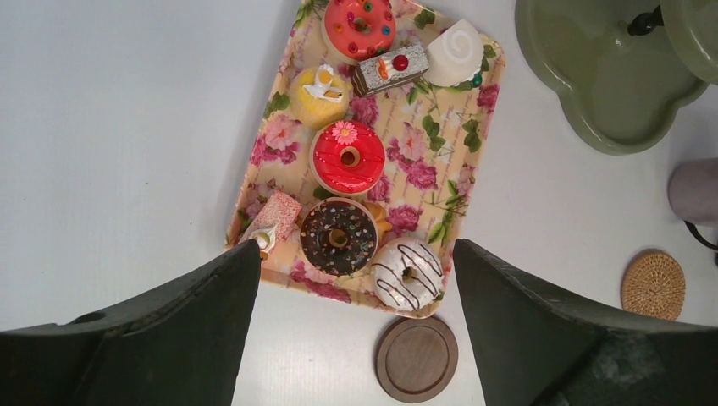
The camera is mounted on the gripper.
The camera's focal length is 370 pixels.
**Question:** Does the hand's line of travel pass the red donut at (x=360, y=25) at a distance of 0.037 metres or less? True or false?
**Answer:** True.

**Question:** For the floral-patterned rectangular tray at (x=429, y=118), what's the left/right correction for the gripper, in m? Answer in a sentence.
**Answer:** Measured left/right from the fingertips, the floral-patterned rectangular tray sits 0.072 metres right.

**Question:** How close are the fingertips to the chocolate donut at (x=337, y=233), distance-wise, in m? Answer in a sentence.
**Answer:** Right now, the chocolate donut at (x=337, y=233) is 0.175 metres from the gripper tips.

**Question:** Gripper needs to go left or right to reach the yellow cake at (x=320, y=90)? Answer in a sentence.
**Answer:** The yellow cake at (x=320, y=90) is positioned to the gripper's left.

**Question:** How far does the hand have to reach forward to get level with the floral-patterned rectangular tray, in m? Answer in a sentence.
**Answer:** Moving straight along its axis, the tool tip reaches the level of the floral-patterned rectangular tray after 0.220 metres.

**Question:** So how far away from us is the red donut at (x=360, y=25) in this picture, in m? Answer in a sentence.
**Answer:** The distance from the camera to the red donut at (x=360, y=25) is 0.325 metres.

